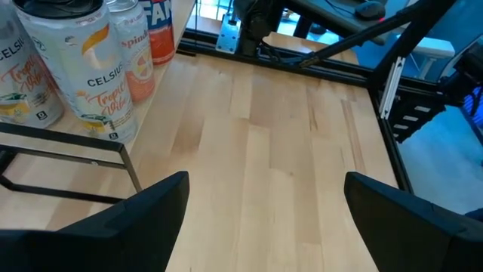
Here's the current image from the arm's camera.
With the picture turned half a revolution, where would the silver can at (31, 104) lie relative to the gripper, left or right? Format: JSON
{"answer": "right"}

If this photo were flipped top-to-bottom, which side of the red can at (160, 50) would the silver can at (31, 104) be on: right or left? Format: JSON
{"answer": "left"}

